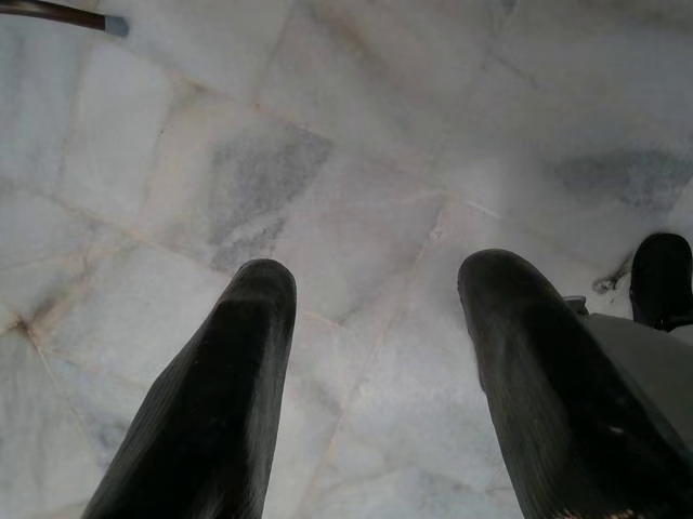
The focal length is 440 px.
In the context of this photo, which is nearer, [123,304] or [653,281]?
[653,281]

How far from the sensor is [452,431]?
65.5 centimetres

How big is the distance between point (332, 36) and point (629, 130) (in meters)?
0.429

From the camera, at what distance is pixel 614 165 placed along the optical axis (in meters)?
0.596

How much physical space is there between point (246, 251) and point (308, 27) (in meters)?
0.339

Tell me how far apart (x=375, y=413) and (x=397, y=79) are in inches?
19.26

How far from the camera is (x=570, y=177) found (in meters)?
0.603

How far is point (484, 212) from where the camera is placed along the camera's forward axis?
0.619m

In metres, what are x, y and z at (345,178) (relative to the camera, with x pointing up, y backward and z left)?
(0.115, -0.641, 0.006)

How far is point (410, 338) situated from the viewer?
647 millimetres

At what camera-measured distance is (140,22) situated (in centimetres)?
67.3

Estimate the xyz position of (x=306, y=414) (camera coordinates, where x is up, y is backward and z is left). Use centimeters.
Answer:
(-23.9, -67.6, 6.6)

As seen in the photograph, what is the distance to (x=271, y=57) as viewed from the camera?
647mm

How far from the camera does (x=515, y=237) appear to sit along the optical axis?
2.023 ft

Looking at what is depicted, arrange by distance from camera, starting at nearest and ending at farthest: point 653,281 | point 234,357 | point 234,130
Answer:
1. point 234,357
2. point 653,281
3. point 234,130

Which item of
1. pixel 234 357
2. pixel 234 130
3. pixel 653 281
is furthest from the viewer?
pixel 234 130

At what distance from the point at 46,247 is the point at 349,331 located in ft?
1.695

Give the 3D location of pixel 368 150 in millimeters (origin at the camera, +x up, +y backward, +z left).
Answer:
(155, -637, -27)

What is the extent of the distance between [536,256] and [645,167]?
18.5 centimetres

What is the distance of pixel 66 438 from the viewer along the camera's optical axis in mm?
743

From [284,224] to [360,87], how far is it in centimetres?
22.6

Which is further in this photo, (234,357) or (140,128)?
(140,128)
